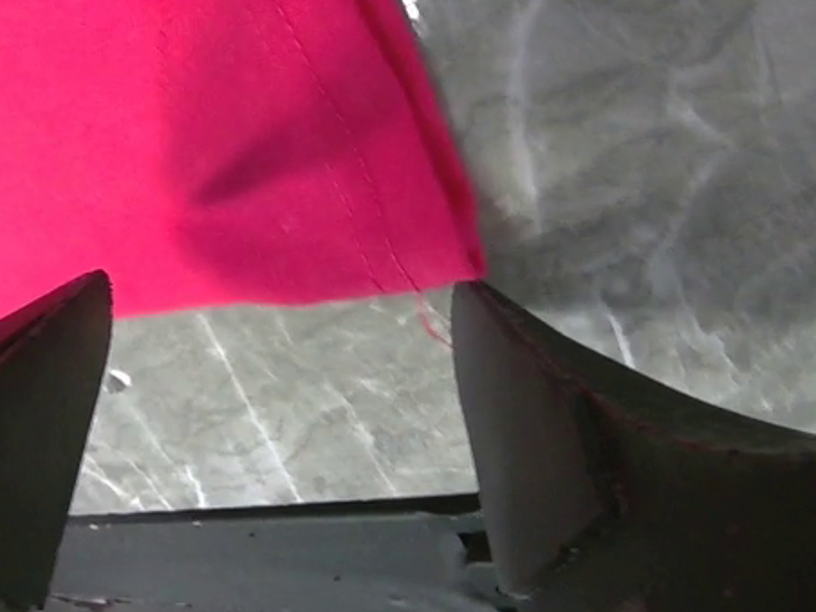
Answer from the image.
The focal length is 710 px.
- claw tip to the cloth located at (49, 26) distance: 7.1 cm
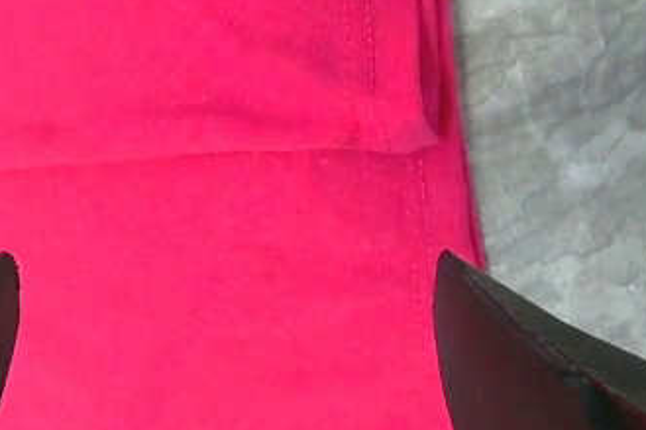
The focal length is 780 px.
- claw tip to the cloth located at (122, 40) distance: 11.6 cm
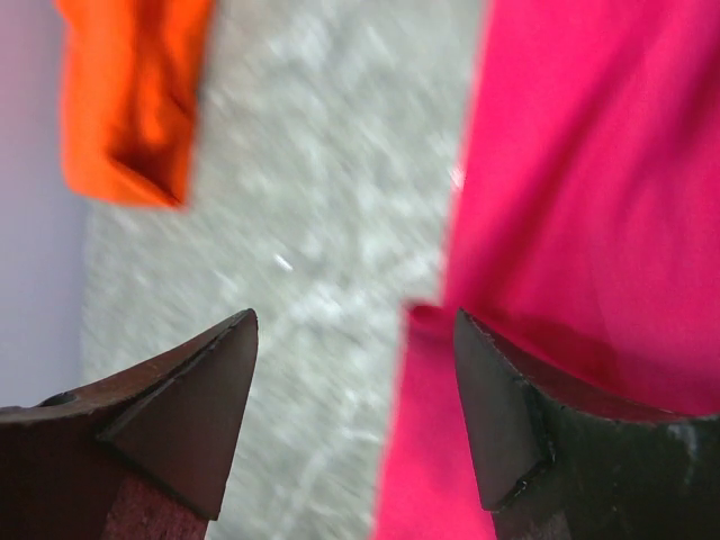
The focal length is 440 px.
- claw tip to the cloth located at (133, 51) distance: 24.6 cm
